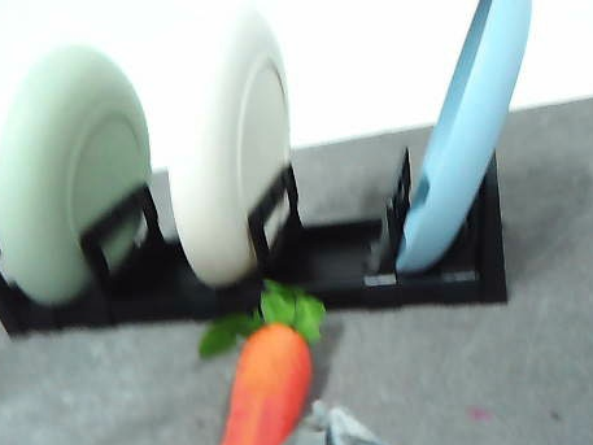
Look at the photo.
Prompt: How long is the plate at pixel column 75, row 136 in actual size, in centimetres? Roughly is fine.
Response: 17 cm

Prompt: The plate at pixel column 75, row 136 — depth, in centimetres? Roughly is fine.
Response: 40 cm

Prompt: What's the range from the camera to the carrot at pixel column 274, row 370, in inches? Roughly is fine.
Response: 12 in

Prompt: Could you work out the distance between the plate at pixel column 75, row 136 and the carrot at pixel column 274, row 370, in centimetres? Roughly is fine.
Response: 22 cm

